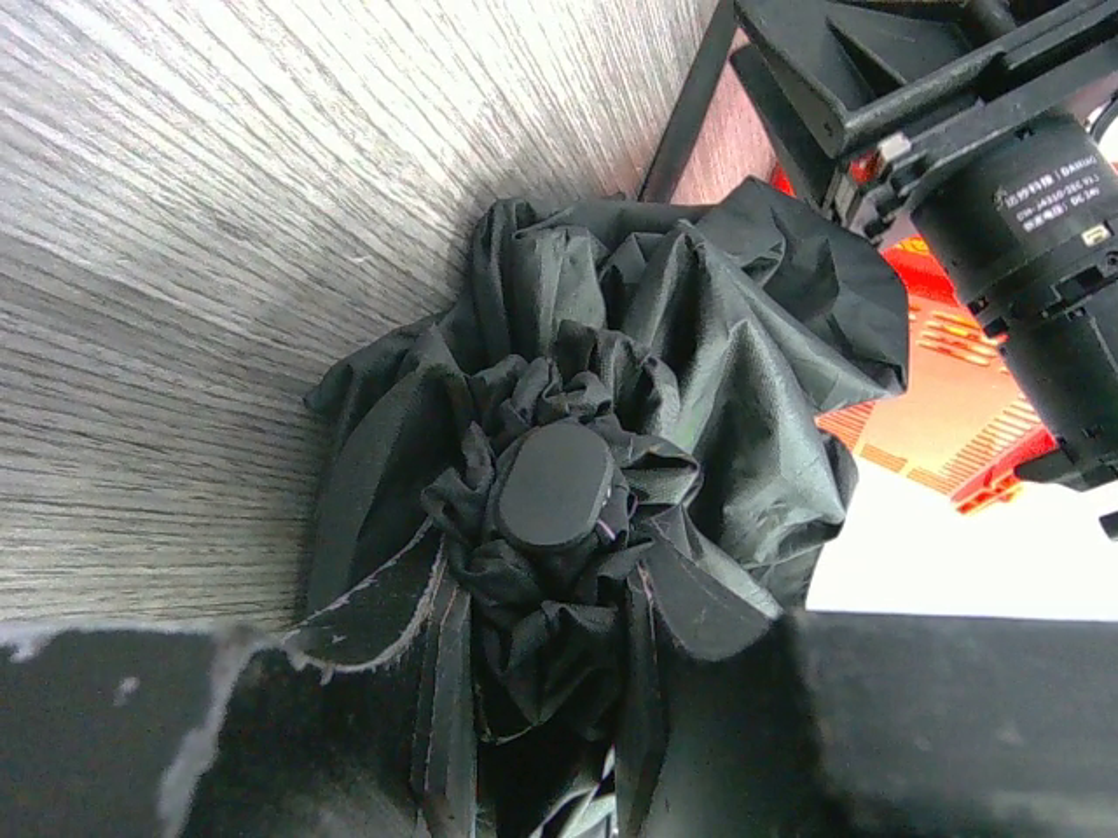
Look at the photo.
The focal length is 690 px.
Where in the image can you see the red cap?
I can't see the red cap here.

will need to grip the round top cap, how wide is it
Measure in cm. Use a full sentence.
Edge to edge, the round top cap spans 1.6 cm.

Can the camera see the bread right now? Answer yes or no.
no

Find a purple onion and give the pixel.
This image doesn't seem to have a purple onion in it.

